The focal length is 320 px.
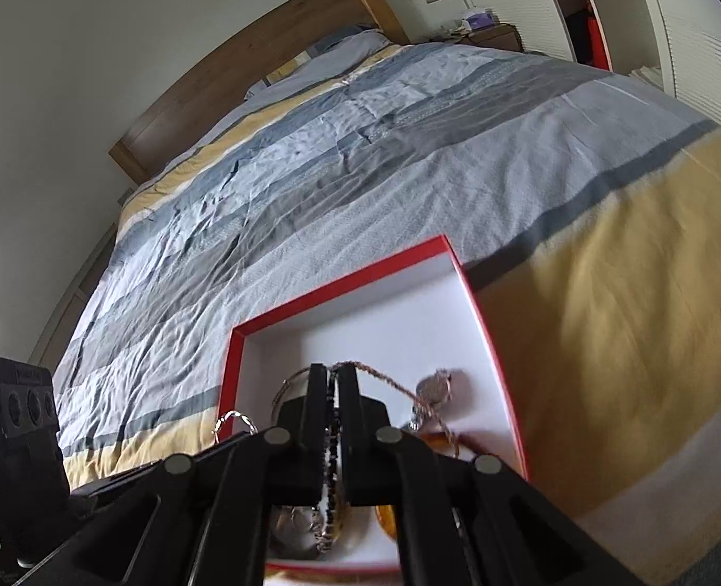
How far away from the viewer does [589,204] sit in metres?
0.20

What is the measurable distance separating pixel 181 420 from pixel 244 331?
0.13 meters

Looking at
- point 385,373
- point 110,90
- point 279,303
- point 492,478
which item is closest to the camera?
point 492,478

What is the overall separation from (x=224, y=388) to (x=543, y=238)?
28.0 centimetres

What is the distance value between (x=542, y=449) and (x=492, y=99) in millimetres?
465

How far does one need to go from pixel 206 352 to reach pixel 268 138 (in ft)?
2.75

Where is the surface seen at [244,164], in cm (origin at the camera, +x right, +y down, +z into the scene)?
(-34.3, -38.6, 86.7)

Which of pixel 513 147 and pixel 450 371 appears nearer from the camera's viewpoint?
pixel 450 371

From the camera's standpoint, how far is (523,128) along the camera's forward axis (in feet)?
1.02

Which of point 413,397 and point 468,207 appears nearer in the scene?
point 413,397

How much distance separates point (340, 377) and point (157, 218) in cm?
136.3

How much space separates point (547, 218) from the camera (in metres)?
0.22

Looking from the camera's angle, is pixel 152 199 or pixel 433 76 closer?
pixel 433 76

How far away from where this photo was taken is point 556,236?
20.7 cm

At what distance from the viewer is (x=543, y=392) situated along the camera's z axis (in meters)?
0.16

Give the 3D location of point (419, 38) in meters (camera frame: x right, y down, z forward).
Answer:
(0.372, -1.438, 1.388)

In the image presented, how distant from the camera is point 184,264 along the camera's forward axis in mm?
569

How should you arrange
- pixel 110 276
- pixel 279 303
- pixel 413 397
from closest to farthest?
pixel 413 397, pixel 279 303, pixel 110 276

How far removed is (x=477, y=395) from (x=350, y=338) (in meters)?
0.11

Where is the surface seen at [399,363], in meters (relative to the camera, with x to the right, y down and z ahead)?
(0.028, 0.050, 0.225)

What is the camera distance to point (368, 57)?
44.55 inches

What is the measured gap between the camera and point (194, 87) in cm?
133.3

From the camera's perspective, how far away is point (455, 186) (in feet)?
1.00
